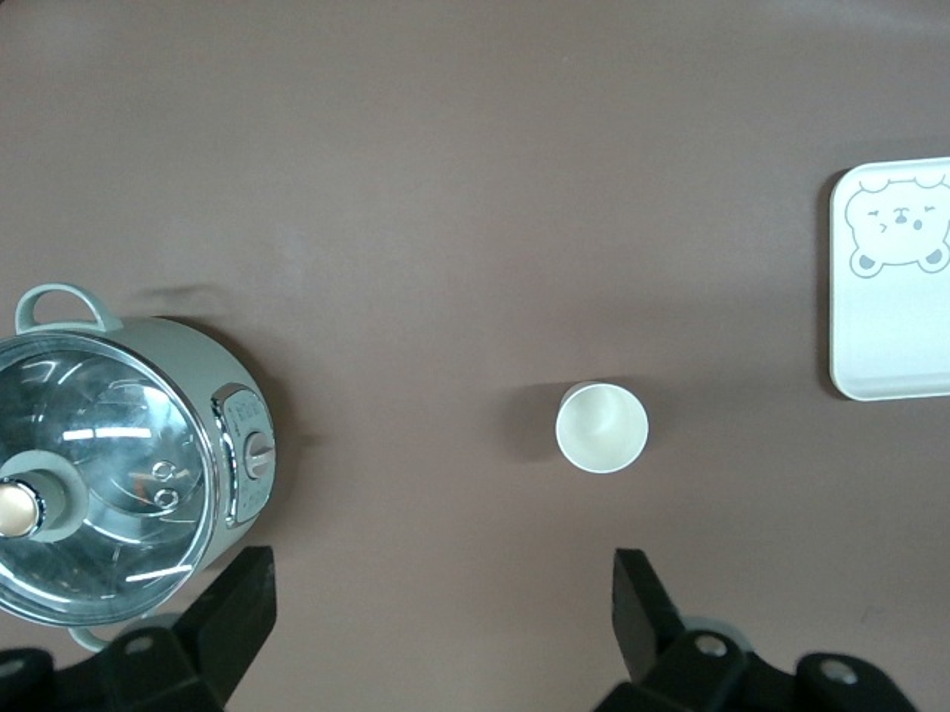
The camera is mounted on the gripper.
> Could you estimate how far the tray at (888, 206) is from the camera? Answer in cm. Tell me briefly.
The tray at (888, 206) lies at roughly 53.1 cm from the camera.
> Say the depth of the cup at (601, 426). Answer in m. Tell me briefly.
The cup at (601, 426) has a depth from the camera of 0.548 m.
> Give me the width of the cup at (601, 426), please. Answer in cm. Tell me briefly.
The estimated width of the cup at (601, 426) is 7.9 cm.
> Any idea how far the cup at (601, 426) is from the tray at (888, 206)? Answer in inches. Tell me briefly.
The 3D distance between the cup at (601, 426) and the tray at (888, 206) comes to 13.2 in.
